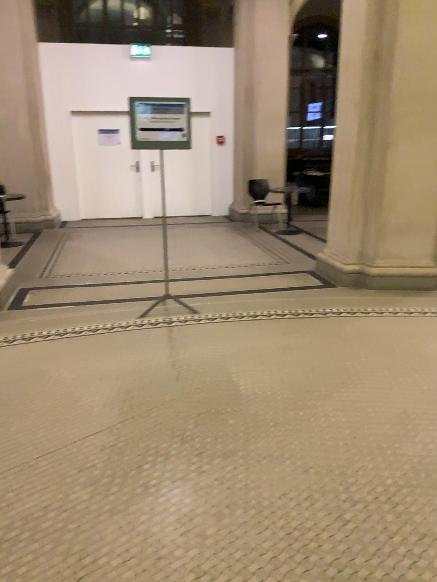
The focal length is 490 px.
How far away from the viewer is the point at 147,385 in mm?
3118

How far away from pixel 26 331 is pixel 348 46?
3884 mm

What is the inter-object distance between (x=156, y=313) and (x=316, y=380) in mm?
1734

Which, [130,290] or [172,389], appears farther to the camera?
[130,290]

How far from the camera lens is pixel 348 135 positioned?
15.8 ft

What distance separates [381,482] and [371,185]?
11.0 ft

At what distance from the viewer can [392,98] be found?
4.54 m

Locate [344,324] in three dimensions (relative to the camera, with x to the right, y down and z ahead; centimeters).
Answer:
(105, 28, 409)

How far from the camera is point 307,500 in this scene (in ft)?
6.90

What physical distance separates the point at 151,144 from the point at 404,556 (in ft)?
11.0

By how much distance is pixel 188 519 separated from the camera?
2.01m

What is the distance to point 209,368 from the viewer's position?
3.33 meters

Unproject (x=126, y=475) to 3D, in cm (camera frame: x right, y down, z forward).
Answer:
(-43, 85, 227)

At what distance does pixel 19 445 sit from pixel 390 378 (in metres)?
2.23

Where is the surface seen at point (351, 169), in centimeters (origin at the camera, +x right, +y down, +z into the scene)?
(133, -122, 489)

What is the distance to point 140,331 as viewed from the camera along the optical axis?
13.0 ft

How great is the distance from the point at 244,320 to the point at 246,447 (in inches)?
71.3

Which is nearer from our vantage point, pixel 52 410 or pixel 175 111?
pixel 52 410

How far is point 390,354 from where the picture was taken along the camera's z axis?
11.5ft

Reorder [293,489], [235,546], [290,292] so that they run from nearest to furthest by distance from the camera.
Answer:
1. [235,546]
2. [293,489]
3. [290,292]

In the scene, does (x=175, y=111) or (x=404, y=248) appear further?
(x=404, y=248)

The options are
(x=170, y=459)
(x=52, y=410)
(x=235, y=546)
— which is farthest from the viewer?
(x=52, y=410)

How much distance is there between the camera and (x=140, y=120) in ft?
12.9
